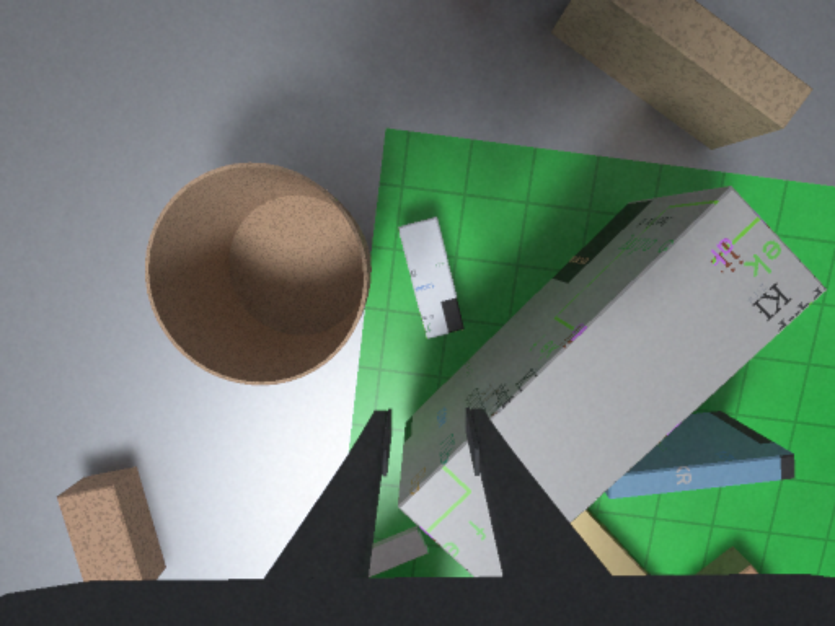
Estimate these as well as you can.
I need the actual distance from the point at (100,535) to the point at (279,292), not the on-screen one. 14.1 cm.
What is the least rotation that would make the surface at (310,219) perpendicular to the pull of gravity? 0 deg.
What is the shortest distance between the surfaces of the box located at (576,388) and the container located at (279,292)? 5.0 cm.
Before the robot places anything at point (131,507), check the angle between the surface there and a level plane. 90 deg.
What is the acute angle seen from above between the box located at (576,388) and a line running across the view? 46 deg.
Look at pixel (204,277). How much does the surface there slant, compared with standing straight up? 5 deg.
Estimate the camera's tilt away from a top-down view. 8 deg.
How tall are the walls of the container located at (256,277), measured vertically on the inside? 6.5 cm.
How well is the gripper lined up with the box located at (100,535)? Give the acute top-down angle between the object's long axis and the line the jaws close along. 79 deg.
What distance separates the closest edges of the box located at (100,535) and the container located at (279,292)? 9.6 cm.
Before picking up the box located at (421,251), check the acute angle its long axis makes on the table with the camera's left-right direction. 76 deg.
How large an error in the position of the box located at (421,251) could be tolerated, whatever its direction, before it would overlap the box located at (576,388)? 1.5 cm.
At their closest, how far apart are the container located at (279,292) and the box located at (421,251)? 1.5 cm.
